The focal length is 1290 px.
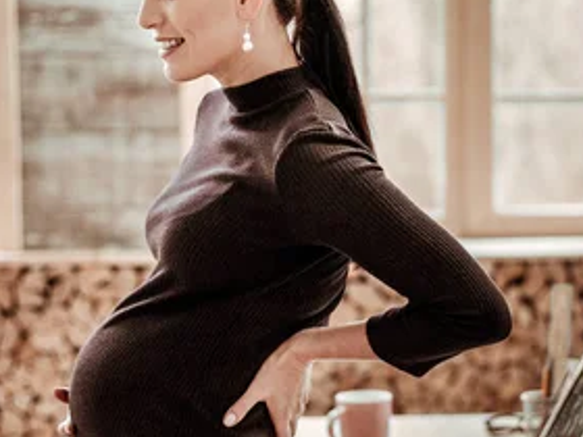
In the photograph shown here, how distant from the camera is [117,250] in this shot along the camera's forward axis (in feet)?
11.3

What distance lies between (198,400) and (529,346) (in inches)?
77.4

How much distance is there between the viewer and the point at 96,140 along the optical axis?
11.3 ft

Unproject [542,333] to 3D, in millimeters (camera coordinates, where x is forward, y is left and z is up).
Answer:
(3401, -667, -307)

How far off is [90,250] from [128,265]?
0.38 ft

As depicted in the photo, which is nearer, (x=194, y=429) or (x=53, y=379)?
(x=194, y=429)

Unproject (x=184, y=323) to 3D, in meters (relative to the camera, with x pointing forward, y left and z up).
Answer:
(1.59, 0.13, -0.13)

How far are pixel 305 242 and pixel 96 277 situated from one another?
1.95 m

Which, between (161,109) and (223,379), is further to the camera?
(161,109)

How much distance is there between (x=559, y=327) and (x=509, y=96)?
1.39 metres

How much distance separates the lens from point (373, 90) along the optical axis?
366 centimetres

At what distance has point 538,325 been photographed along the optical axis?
3396 mm

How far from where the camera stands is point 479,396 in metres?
3.41

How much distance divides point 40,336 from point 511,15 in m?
1.57

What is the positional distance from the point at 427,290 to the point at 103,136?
6.74 ft

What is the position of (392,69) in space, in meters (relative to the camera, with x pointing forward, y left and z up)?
(3.66, -0.29, 0.42)

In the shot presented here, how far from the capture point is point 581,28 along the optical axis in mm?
3645

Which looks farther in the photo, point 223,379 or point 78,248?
point 78,248

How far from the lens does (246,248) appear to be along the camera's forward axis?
5.07 ft

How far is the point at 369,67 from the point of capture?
365 centimetres

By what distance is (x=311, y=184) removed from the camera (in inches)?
58.7
